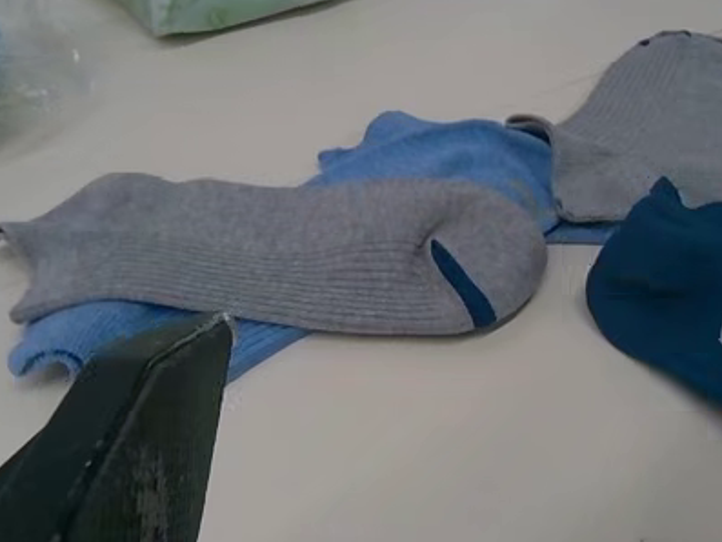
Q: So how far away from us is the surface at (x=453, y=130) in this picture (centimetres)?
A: 32.1 centimetres
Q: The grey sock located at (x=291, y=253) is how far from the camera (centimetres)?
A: 26.4 centimetres
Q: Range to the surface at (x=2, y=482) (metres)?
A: 0.065 metres
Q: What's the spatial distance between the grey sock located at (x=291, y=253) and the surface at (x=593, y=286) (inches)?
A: 4.2 inches
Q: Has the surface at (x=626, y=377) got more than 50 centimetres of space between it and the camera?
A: no
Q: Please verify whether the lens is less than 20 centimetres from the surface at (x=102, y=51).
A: no
